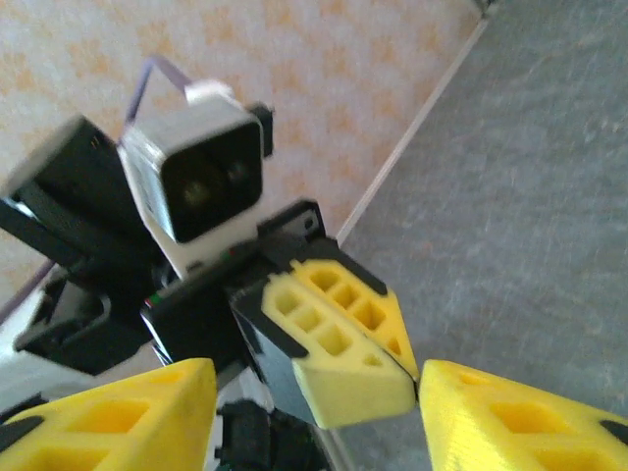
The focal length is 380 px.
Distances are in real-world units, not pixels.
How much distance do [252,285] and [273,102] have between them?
0.551m

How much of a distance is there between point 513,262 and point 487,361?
112mm

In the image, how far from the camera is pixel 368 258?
0.617 metres

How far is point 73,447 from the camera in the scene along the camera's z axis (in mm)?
58

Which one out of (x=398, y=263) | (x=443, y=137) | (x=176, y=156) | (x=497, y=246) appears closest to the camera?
(x=176, y=156)

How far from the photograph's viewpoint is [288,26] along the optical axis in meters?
0.607

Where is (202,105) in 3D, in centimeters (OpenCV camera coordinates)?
(-4.1, -4.5, 13.6)

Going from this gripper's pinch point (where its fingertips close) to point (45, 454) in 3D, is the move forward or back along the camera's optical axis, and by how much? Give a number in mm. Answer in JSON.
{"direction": "back", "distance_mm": 36}

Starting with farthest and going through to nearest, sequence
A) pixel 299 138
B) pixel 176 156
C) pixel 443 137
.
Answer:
1. pixel 299 138
2. pixel 443 137
3. pixel 176 156

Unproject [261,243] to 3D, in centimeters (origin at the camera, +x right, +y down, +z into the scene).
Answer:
(-2.5, 0.5, 17.1)

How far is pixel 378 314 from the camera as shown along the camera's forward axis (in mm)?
146

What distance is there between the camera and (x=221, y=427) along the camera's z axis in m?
0.455

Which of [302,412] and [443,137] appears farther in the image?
[443,137]

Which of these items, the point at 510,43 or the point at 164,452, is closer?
the point at 164,452

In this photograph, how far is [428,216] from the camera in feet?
1.811

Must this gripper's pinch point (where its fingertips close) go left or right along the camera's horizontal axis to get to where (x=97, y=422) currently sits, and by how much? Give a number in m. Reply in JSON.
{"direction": "left", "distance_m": 0.041}

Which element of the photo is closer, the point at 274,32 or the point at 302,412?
the point at 302,412

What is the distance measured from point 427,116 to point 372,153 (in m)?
0.135

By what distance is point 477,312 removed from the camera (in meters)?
0.432

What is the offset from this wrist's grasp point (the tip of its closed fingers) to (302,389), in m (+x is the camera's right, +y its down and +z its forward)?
(-0.006, 0.018, 0.037)

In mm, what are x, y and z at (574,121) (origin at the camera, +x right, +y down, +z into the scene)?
(295, -128, 437)

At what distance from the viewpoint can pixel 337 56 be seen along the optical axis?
654 millimetres

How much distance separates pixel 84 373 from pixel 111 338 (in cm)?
5.0

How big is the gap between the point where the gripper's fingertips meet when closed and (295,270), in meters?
0.066

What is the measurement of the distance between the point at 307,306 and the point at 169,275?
9.6 centimetres

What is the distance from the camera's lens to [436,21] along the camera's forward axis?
2.273ft

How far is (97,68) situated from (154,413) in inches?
23.98
